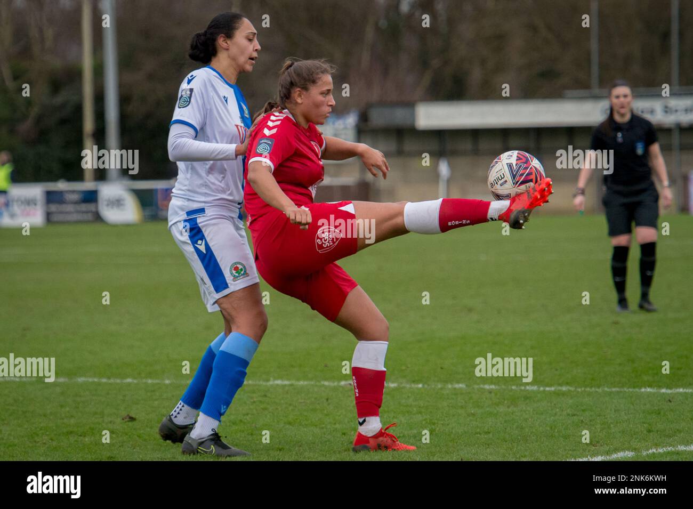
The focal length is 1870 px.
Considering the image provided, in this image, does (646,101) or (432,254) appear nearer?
(432,254)

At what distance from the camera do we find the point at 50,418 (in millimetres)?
12086

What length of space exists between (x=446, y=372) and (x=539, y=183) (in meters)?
5.53

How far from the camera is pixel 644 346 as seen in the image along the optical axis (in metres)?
16.0

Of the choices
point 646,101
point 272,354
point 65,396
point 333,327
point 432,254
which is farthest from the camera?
point 646,101

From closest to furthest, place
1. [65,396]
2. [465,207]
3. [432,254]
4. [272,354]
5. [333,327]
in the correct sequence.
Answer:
1. [465,207]
2. [65,396]
3. [272,354]
4. [333,327]
5. [432,254]

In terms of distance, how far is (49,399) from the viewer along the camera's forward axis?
524 inches

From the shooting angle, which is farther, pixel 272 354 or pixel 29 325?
pixel 29 325

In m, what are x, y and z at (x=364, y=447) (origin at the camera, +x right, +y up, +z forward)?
(0.10, -1.02, 9.87)

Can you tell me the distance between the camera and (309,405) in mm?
12570

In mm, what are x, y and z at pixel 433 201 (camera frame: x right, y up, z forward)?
(429, 264, 9273)

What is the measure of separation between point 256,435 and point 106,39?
5621 cm

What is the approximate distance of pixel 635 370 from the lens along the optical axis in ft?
46.4

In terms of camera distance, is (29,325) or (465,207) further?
(29,325)

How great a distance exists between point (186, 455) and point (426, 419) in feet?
6.96

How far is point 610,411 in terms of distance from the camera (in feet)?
37.7

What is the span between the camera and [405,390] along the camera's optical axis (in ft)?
43.6

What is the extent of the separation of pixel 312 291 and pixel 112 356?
7.20 meters

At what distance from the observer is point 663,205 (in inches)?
794

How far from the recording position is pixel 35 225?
61500mm

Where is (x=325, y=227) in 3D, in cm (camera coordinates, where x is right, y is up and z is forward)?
(-10, 13, 929)

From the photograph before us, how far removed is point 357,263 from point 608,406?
23503mm

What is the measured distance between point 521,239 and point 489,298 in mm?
22281
